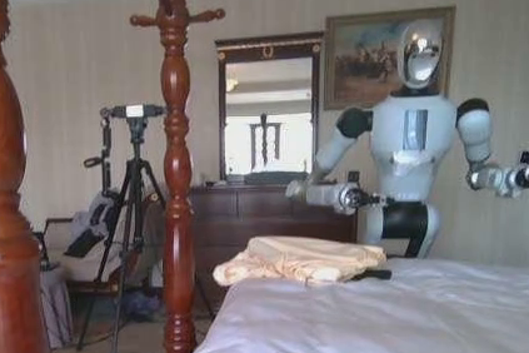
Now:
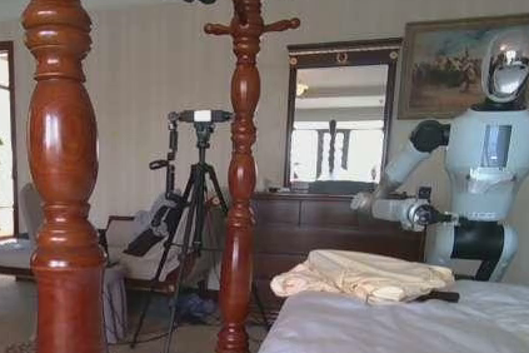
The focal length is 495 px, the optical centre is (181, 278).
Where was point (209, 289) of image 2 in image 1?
[153, 286]
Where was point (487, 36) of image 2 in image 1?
[399, 29]
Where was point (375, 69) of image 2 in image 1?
[300, 63]
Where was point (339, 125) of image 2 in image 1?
[270, 119]
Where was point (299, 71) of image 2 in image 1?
[228, 67]
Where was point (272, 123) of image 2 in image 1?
[204, 118]
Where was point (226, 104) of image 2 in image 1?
[158, 98]
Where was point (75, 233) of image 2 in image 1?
[6, 224]
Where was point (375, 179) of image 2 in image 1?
[307, 169]
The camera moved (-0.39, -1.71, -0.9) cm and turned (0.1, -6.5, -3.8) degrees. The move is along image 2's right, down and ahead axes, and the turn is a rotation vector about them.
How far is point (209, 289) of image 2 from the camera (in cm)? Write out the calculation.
Match in image 1: (153, 286)
Lens distortion: small
Without the rotation = (153, 286) rotated by (-0.1, 6.5, 3.8) degrees = (209, 287)
Parallax in y = 287 - 289 = -2 px, too small to triangulate
Estimated depth ≈ 378.8 cm
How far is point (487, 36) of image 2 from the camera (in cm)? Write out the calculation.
Match in image 1: (399, 29)
Lens distortion: small
Without the rotation = (399, 29) rotated by (-0.1, 6.5, 3.8) degrees = (487, 33)
Parallax in y = 33 - 36 = -3 px, too small to triangulate
Estimated depth ≈ 308.6 cm
